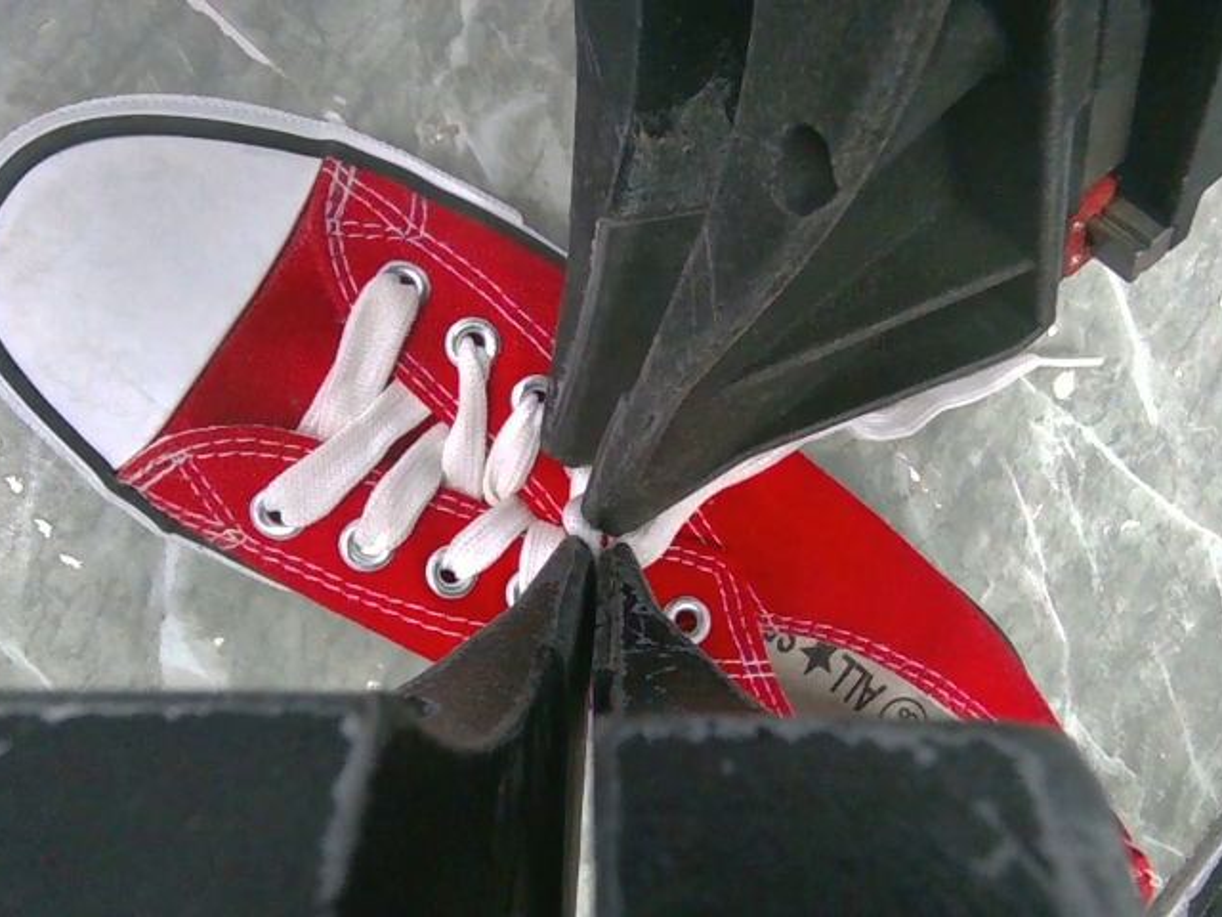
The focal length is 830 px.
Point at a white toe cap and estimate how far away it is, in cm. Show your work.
Pixel: (144, 224)
Opposite edges: (34, 385), (202, 141)
Span in the image = √((202 − 34)² + (385 − 141)²) = 296 px
True span ≈ 5.0 cm
Distance = focal length × true span / span in the image = 830 × 5.0 / 296 = 14.0 cm
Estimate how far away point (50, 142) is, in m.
0.132
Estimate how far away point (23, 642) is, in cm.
17.8
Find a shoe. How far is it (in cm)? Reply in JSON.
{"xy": [251, 300], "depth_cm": 14.2}
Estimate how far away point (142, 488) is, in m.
0.144
